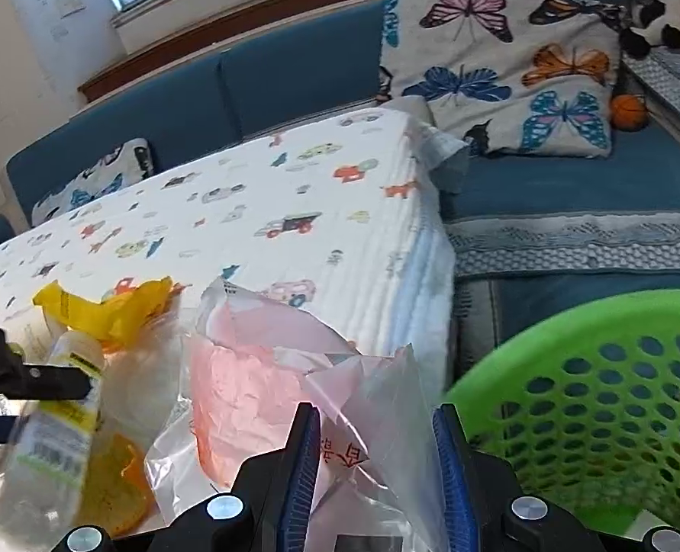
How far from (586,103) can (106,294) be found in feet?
3.212

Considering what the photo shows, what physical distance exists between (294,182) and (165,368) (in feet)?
0.744

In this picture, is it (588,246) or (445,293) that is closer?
(445,293)

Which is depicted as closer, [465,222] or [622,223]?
[622,223]

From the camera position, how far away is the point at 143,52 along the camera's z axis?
151.1 centimetres

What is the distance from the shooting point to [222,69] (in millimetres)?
1236

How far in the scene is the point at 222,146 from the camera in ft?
4.433

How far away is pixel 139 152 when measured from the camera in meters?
1.360

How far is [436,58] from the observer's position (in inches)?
39.53

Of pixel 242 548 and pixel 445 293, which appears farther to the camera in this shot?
pixel 445 293

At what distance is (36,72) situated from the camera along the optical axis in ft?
4.620

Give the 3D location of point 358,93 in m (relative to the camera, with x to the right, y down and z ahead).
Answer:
(0.043, -0.488, 1.191)

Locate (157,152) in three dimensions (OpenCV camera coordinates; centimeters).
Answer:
(-58.7, -39.6, 139.5)

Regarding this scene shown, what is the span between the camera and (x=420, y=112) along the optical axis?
1013 millimetres

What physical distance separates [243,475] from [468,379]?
14.7 centimetres

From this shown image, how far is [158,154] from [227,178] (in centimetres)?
102.6

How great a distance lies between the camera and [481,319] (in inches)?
25.58
